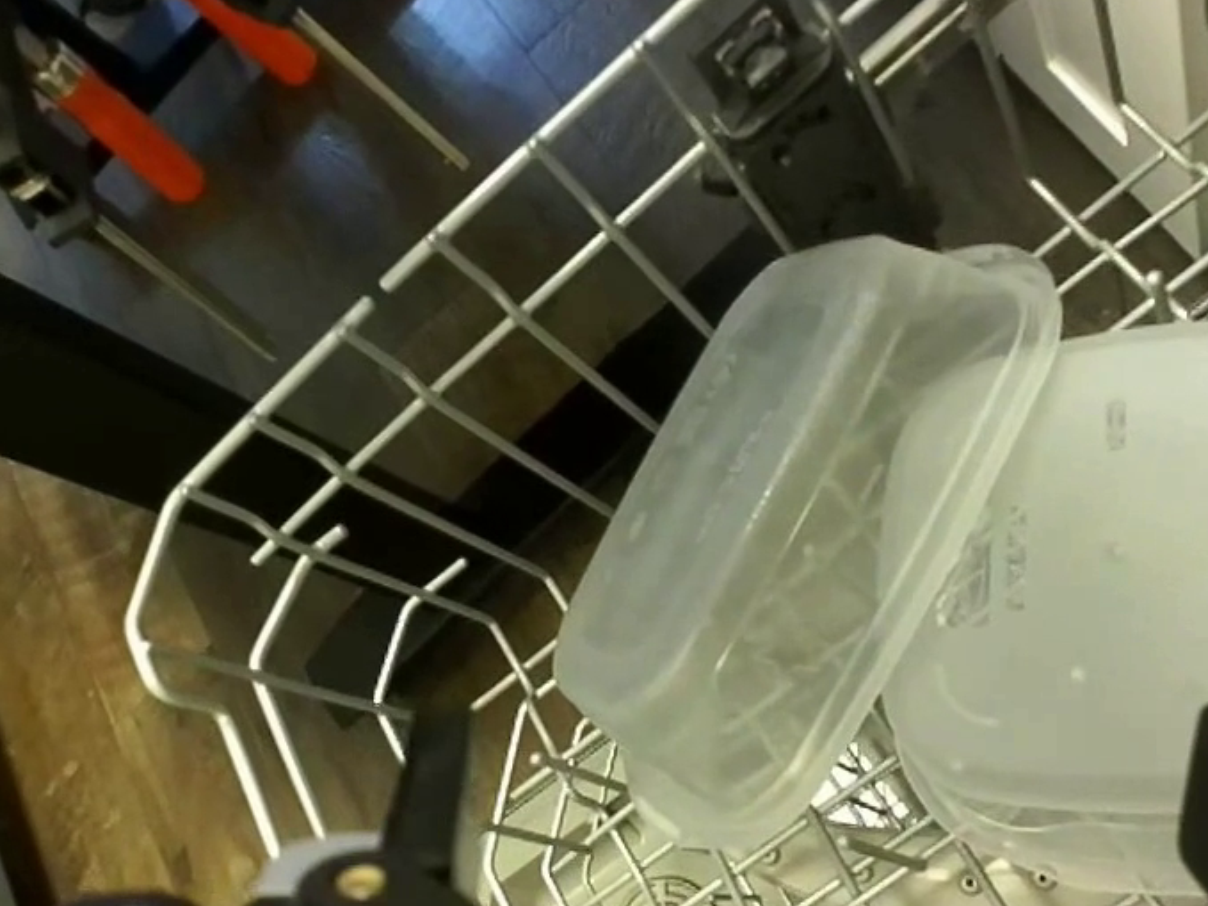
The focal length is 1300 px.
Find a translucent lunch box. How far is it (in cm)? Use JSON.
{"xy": [765, 541], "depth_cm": 40.1}
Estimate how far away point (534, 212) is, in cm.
139.7
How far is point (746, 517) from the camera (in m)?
0.40
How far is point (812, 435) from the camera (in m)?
0.40
